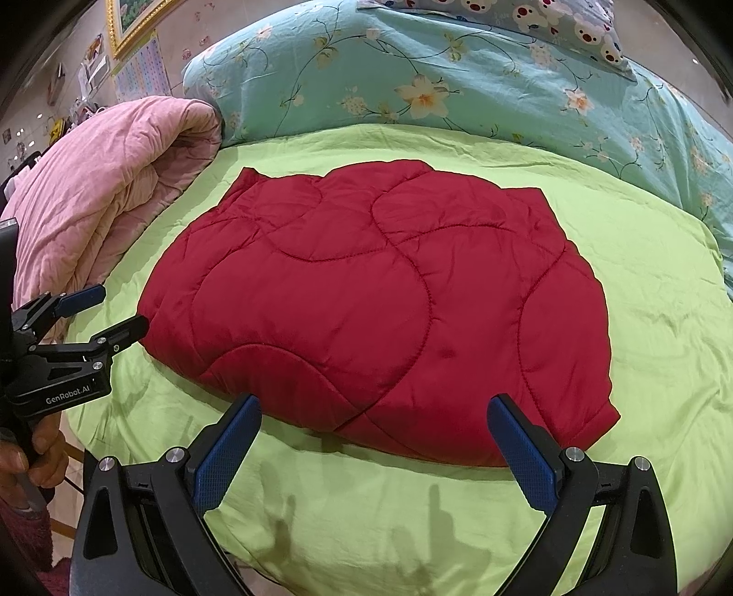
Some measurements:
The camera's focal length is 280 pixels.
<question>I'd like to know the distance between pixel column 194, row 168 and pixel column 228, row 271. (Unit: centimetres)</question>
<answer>63.1 cm</answer>
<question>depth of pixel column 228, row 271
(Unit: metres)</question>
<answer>0.226 m</answer>
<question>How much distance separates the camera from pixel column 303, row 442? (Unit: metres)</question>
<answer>0.222 m</answer>
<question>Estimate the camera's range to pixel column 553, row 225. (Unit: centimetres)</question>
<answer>25.0 cm</answer>
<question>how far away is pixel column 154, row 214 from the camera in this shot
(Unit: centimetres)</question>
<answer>52.4 cm</answer>
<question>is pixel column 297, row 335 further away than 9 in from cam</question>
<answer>nope</answer>
